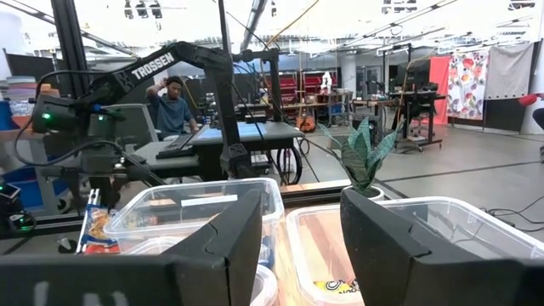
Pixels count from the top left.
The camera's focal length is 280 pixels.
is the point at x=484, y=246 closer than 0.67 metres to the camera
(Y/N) Y
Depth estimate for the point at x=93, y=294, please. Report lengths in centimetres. 3.4 centimetres
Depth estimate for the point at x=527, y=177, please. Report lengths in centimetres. 305.2 centimetres
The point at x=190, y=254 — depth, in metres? 0.058 metres
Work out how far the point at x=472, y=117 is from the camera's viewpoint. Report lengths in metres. 5.558 metres
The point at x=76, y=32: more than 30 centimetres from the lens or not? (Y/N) Y
